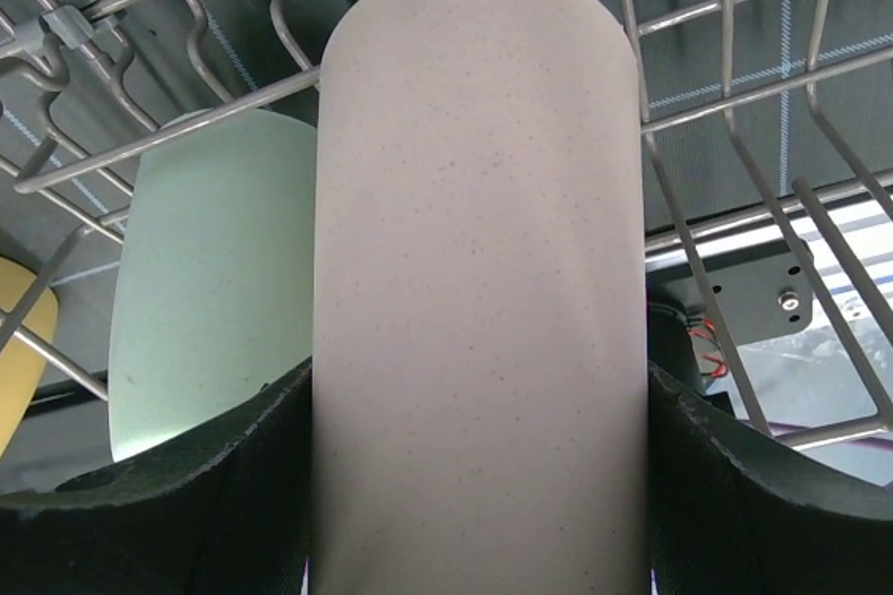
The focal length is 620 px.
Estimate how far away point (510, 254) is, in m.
0.107
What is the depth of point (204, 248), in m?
0.168
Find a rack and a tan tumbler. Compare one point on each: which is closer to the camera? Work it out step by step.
Rack: at (731, 103), depth ~ 21.6 cm
Tan tumbler: at (475, 294), depth ~ 10.5 cm
Comparison: 10.5 < 21.6
Closer to the camera: tan tumbler
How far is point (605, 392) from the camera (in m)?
0.109
